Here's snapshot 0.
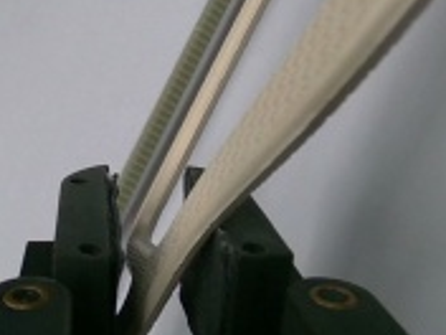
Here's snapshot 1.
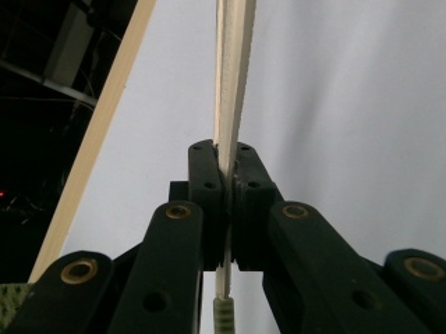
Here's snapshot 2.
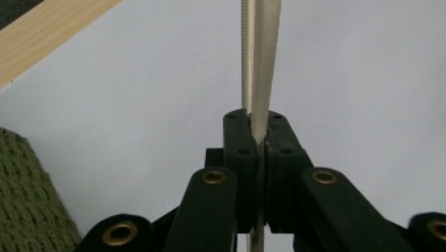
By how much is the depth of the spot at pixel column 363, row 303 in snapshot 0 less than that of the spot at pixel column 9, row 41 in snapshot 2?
12.0 inches
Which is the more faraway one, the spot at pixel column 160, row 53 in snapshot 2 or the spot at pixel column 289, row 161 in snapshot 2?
the spot at pixel column 160, row 53 in snapshot 2
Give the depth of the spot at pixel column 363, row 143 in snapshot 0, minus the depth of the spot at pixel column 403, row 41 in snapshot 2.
-6.4 inches
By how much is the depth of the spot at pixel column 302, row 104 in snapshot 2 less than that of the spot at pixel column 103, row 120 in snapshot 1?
5.1 inches
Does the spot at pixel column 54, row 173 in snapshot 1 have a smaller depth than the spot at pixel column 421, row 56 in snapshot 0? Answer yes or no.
no
